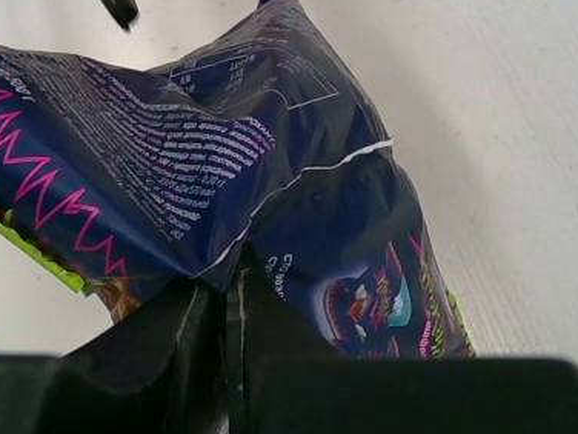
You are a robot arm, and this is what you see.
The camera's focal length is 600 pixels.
**Question:** At what distance from the camera does the crinkly snack bag seen at <191, 163> appear?
1: 0.349 meters 2: 0.124 meters 3: 0.247 meters 4: 0.175 meters
**Answer:** 2

**Question:** Could you check which is nearer to the camera, the spot at <77, 308> or the spot at <335, 97>?
1: the spot at <77, 308> 2: the spot at <335, 97>
**Answer:** 2

**Question:** closer to camera: the spot at <477, 250> or the spot at <109, 10>?
1: the spot at <109, 10> 2: the spot at <477, 250>
**Answer:** 1

**Question:** What depth does the camera see the spot at <320, 168> at?
1: 0.050 meters 2: 0.158 meters 3: 0.281 meters 4: 0.089 meters
**Answer:** 2

